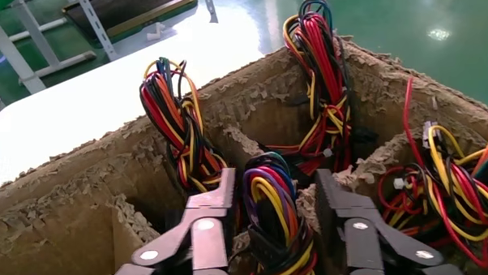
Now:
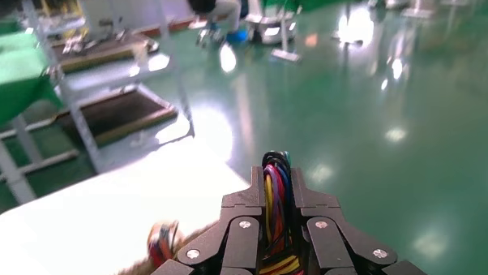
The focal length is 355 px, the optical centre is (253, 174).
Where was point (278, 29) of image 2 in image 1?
out of view
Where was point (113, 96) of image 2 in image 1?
out of view
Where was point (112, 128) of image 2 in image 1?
[125, 20]
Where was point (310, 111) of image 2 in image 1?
[347, 0]
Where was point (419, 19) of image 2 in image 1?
out of view
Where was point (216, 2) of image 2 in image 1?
out of view
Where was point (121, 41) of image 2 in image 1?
out of view
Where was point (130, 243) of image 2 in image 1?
hidden
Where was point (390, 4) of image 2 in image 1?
out of view
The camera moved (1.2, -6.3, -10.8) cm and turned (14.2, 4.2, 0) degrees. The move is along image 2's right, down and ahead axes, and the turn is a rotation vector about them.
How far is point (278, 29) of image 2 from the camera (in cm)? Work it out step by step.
In image 1: out of view, so can't triangulate
Depth by eye ≈ 402.1 cm
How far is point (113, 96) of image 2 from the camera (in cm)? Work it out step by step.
In image 1: out of view, so can't triangulate
Depth by eye ≈ 209.8 cm
